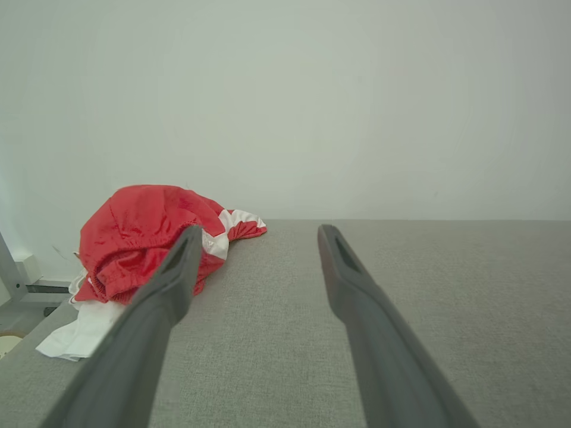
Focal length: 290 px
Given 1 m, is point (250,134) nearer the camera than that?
Yes

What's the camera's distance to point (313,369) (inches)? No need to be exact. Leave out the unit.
10

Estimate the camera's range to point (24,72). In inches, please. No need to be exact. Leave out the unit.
27

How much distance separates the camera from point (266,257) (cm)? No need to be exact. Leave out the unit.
42

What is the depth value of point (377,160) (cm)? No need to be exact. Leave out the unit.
69

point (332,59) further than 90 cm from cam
No

